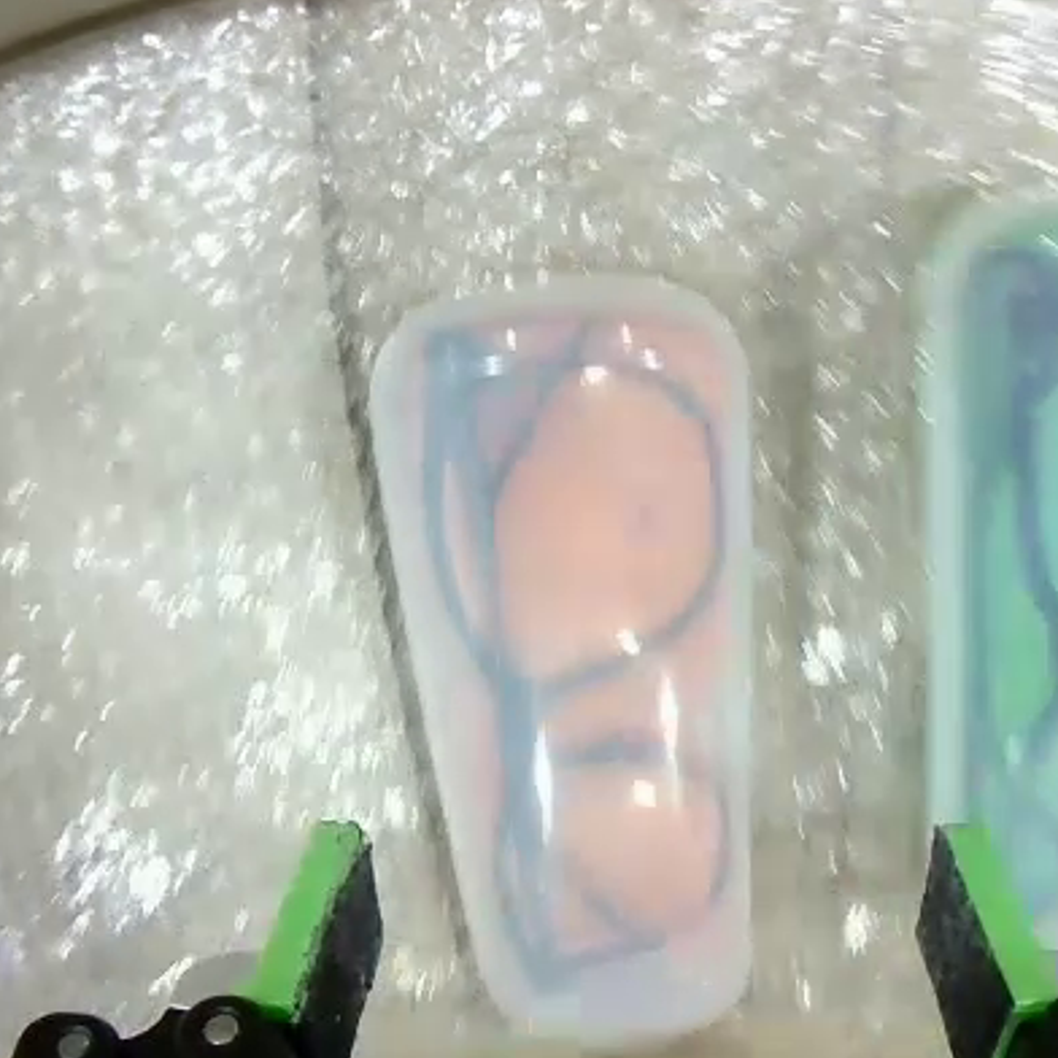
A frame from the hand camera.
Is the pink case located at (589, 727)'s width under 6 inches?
yes
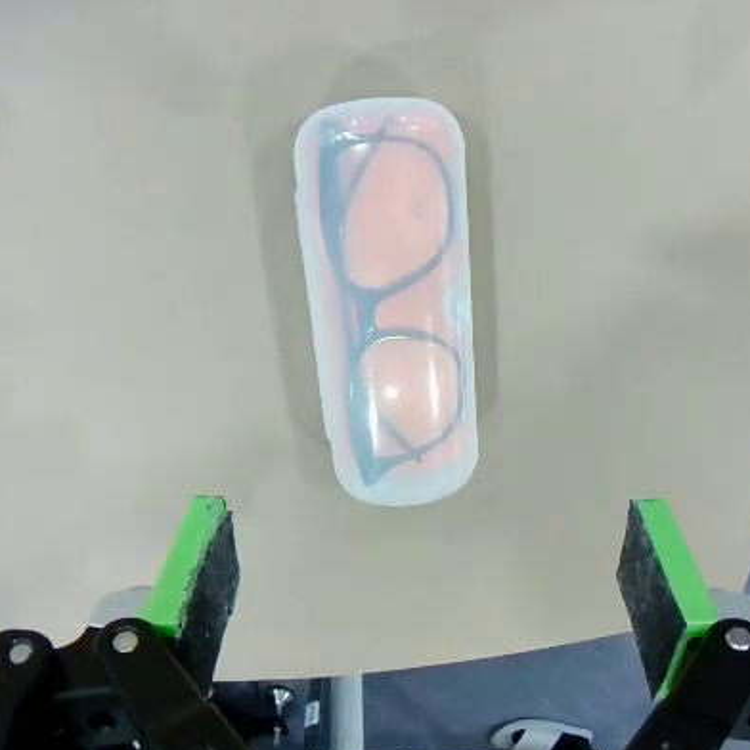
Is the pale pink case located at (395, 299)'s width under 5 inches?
yes
